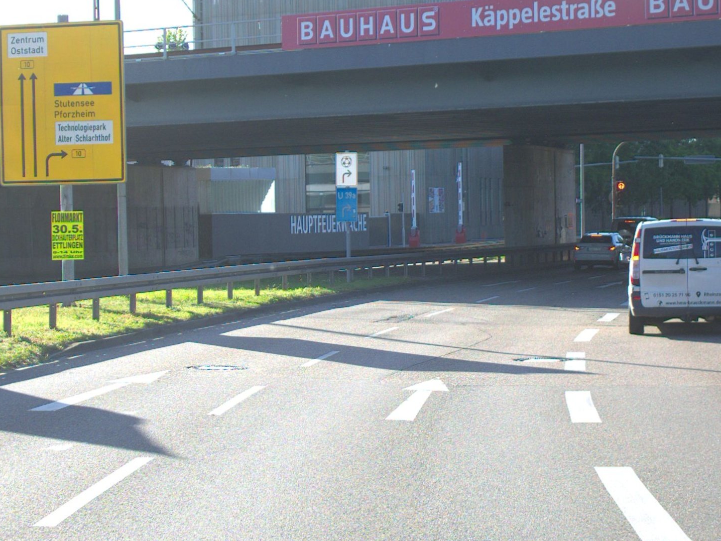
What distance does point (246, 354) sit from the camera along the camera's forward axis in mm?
24285

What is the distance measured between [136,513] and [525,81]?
39.9 meters

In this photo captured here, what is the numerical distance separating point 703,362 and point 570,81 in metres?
25.5

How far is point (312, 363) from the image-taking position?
22916 mm

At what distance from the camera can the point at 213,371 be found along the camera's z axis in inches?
834

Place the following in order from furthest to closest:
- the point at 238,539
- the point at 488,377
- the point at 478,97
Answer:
the point at 478,97, the point at 488,377, the point at 238,539

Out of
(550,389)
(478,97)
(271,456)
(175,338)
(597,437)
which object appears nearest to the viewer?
(271,456)

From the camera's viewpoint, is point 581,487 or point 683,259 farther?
point 683,259

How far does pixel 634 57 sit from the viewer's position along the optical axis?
45214 mm

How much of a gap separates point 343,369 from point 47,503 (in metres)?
11.8

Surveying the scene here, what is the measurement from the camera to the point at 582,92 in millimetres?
48214

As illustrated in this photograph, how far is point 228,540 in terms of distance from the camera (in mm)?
9380

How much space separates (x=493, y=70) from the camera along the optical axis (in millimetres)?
48455

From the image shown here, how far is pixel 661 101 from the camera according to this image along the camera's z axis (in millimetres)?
47158

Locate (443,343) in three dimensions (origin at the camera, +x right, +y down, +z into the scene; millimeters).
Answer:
(1341, 1165, 27796)

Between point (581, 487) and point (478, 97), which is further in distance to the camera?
point (478, 97)

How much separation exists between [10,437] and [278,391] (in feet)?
16.6

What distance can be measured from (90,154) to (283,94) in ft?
69.2

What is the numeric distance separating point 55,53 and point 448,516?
23510 mm

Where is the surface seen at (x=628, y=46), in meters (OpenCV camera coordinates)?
(7.03, -5.83, 45.26)

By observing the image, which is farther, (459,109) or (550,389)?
(459,109)

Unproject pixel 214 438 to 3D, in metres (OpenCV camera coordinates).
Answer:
(-1.20, 1.37, 14.13)

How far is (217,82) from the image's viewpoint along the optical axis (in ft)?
169
